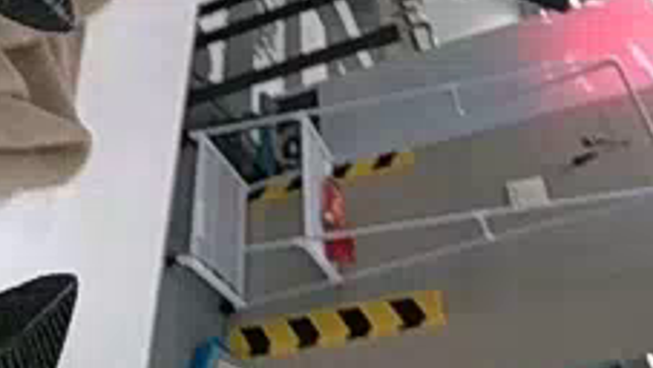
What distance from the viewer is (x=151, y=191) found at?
547 mm

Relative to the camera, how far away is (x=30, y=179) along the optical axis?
1.232ft

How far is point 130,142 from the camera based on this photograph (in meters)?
0.535

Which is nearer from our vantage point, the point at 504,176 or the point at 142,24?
the point at 142,24

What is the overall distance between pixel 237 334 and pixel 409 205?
2.596 feet

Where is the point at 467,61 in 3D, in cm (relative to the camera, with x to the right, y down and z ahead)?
(63.3, -55.5, 281.5)

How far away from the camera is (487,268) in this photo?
209.8 cm

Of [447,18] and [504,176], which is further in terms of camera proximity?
[447,18]

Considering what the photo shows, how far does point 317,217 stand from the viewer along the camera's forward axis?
6.991 feet

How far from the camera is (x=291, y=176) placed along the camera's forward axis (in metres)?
2.609

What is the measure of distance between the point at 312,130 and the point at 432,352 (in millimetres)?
938

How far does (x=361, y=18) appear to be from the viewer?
6230 millimetres

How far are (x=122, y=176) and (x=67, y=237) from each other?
91 mm

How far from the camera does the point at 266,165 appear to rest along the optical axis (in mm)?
2720

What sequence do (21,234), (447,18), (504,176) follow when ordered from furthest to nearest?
1. (447,18)
2. (504,176)
3. (21,234)

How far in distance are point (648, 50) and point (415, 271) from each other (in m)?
1.594

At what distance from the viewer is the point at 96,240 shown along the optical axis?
46.2 cm

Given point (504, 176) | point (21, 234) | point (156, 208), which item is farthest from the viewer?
point (504, 176)

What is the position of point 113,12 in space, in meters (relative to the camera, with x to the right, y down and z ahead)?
(-0.198, -0.159, 0.565)

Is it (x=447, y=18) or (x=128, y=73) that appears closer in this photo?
(x=128, y=73)

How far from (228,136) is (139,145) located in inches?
85.03

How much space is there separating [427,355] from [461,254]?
472 mm

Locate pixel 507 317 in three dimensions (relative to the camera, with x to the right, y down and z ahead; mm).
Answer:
(605, 447, 2141)
